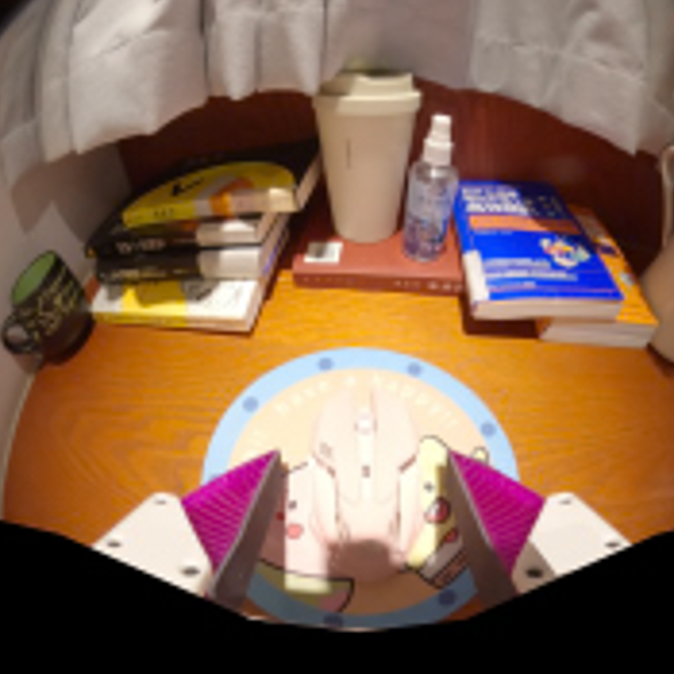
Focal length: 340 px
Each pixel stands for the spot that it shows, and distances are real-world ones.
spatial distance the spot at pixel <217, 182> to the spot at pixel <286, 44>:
178 millimetres.
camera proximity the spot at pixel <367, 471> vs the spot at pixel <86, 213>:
The spot at pixel <367, 471>.
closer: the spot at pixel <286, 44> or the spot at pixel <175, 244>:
The spot at pixel <286, 44>.
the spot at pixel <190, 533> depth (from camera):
80 millimetres.
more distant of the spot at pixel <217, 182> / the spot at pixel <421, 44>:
The spot at pixel <217, 182>.
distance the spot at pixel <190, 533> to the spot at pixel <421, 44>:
347 millimetres.
